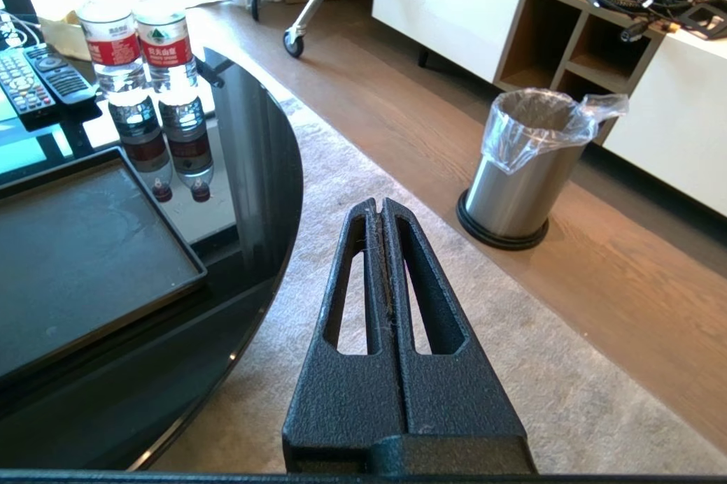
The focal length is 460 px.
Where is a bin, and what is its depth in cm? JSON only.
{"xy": [558, 135], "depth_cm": 86.6}
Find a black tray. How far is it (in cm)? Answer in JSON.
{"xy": [33, 266], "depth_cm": 44.0}
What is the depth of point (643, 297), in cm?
102.6
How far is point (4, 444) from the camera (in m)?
0.332
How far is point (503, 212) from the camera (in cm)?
105.2
